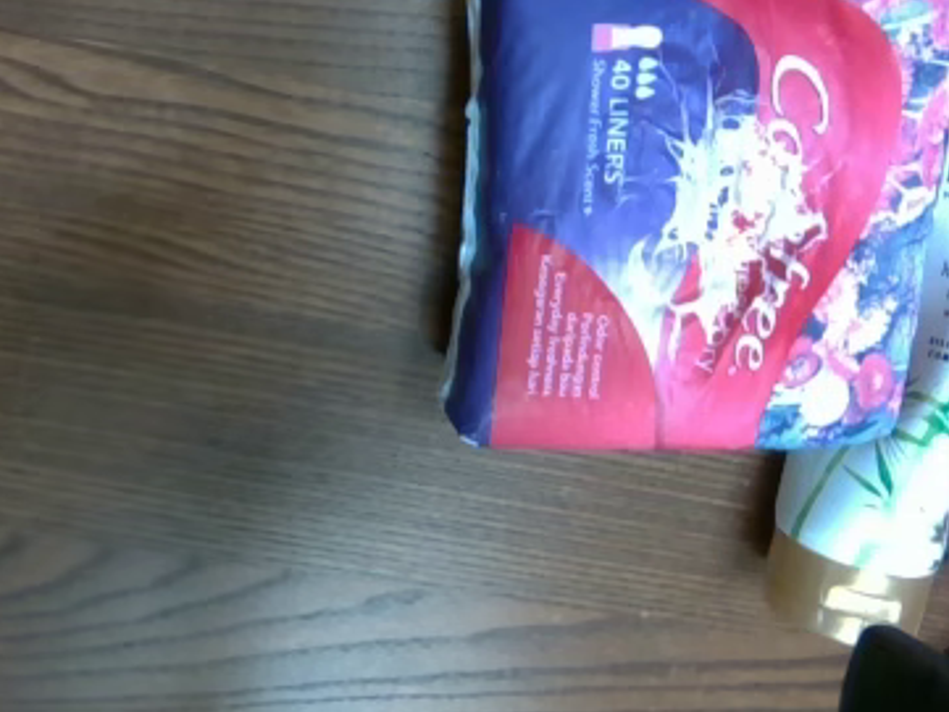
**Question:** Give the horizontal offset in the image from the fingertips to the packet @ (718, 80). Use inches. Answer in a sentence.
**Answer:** The lateral move that lines the hand up with the packet @ (718, 80) is 3.3 in to the right.

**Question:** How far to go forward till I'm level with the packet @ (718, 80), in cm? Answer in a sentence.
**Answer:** Moving straight along its axis, the tool tip reaches the level of the packet @ (718, 80) after 14.8 cm.

